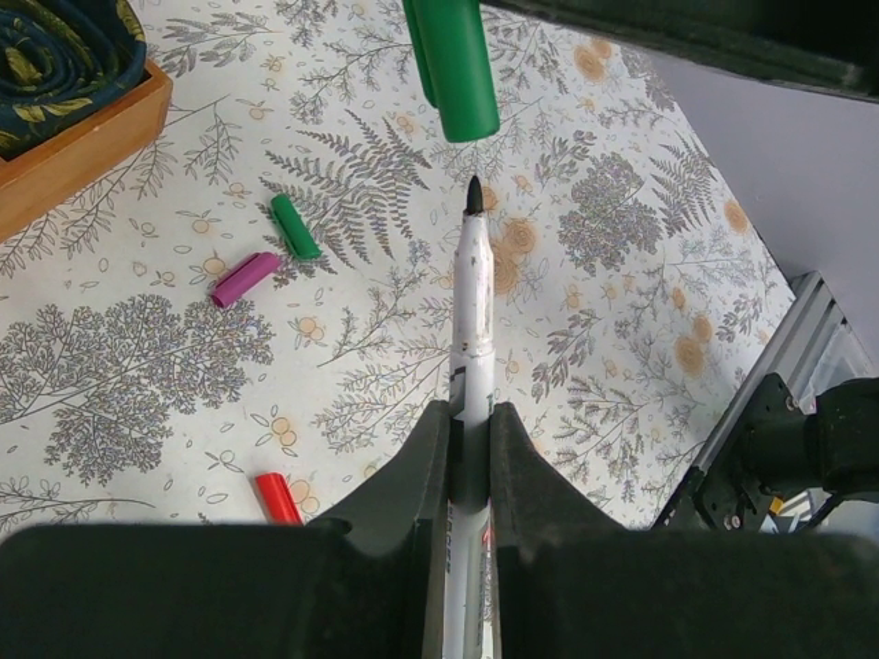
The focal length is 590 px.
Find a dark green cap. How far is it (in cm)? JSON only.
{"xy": [452, 69], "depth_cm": 10.1}
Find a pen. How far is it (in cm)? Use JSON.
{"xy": [473, 302], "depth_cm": 12.0}
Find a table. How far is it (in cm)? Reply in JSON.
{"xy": [102, 371], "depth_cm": 28.3}
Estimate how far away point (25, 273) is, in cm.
27.6
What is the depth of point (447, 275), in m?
0.416
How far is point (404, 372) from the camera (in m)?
0.375
